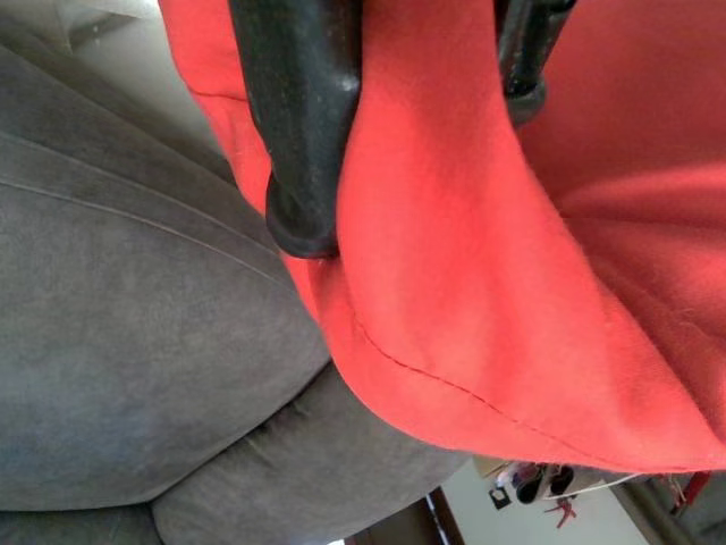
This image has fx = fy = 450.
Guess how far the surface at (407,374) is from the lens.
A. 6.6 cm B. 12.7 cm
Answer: A.
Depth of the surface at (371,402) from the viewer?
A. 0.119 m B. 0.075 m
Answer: B.
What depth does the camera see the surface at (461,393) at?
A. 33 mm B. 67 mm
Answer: B.
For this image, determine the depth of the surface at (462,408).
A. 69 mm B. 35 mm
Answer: A.
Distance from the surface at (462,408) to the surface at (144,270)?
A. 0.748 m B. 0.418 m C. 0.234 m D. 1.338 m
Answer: B.
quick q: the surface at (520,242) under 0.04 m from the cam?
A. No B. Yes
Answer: A.
